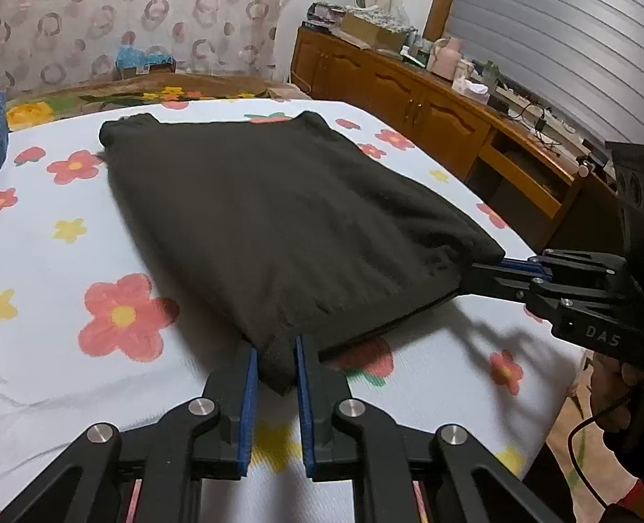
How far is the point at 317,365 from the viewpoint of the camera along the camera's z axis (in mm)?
100

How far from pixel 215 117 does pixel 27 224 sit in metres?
0.231

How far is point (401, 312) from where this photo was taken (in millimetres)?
161

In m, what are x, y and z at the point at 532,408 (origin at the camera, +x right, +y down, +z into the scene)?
(0.142, 0.094, 0.172)

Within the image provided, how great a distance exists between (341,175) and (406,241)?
7.9 centimetres

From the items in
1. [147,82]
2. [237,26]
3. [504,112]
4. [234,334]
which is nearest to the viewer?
[234,334]

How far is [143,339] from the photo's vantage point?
0.451ft

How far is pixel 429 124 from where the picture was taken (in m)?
1.329

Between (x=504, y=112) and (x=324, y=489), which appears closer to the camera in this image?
(x=324, y=489)

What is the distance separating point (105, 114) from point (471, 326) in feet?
1.308

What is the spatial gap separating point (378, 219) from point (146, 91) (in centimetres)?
115.7

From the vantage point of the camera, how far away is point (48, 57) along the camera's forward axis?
3.517 feet

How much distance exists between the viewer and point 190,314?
15.5 cm

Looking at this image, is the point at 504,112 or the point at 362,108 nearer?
the point at 504,112

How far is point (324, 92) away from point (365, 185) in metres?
1.831

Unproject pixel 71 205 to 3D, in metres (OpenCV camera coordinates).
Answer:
(-0.169, -0.040, 0.179)

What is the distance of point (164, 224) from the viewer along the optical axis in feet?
0.533

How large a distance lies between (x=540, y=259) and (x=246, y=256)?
0.614 ft

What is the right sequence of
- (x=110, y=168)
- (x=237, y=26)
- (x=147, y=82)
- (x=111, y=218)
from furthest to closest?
(x=237, y=26) > (x=147, y=82) > (x=110, y=168) > (x=111, y=218)

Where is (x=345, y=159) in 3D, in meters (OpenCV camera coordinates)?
(0.021, -0.086, 0.272)

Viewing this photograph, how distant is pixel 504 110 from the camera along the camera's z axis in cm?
129.3

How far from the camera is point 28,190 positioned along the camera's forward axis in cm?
17.4

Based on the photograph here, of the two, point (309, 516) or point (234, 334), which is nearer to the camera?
point (309, 516)
